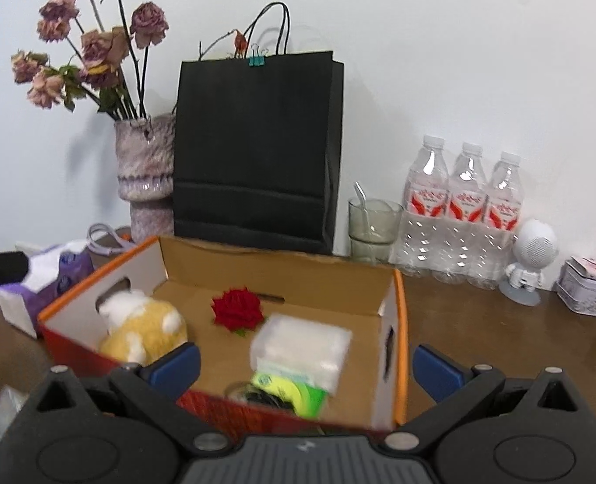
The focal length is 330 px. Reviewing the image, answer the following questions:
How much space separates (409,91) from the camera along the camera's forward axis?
1.490 ft

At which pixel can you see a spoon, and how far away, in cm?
(361, 194), 53.7 cm

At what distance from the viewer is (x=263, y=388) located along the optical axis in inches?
9.80

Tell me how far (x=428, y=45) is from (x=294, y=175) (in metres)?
0.30

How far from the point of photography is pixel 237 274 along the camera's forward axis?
42.0 cm

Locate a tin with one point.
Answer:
(590, 285)

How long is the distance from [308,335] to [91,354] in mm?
195

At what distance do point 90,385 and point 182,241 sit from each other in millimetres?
370

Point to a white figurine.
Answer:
[525,260]

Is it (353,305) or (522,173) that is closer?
(353,305)

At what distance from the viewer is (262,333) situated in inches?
11.72

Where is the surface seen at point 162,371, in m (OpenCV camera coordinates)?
(-0.046, 0.042, 0.096)

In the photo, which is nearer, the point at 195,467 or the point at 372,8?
the point at 195,467

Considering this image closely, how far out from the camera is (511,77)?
389mm

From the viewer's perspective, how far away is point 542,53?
0.35 meters

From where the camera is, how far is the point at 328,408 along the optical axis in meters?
0.26

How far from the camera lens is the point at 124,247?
1.845 feet

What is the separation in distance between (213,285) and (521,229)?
478 millimetres

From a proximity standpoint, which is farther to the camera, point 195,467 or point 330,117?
point 330,117

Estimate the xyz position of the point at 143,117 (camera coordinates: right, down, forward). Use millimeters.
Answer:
(-258, -213, 475)
